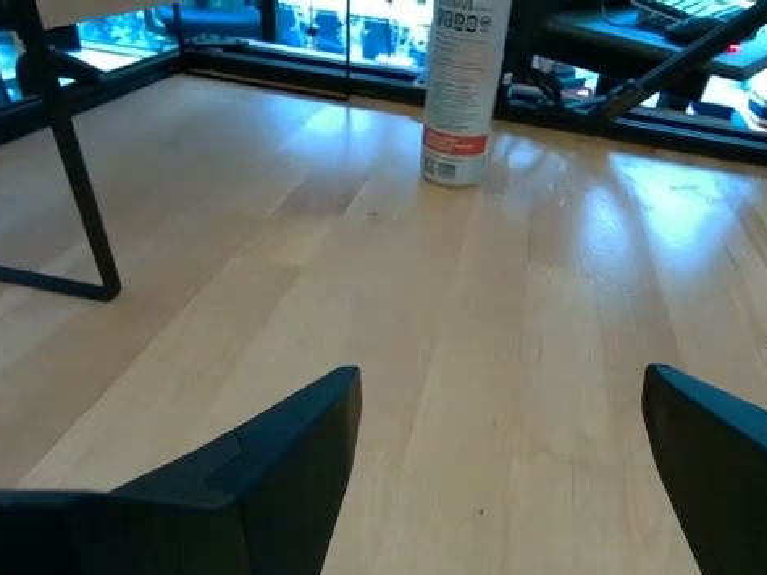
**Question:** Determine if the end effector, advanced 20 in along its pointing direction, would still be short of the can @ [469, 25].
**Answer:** No.

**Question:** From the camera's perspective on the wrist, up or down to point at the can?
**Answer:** Up.

